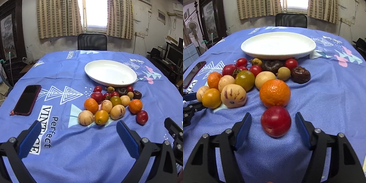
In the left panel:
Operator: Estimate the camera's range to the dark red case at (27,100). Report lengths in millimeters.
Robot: Looks like 305 mm.
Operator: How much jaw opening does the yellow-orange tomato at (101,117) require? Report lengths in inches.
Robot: Close to 1.5 in.
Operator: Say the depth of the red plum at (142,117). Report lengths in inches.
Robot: The red plum at (142,117) sits about 8.1 in away.
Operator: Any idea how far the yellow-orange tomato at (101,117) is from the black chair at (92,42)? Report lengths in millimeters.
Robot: They're about 1235 mm apart.
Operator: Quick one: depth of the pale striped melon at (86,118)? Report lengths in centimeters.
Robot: 22.1 cm, roughly.
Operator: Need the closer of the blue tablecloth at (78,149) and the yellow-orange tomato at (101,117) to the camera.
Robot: Pretty sure it's the blue tablecloth.
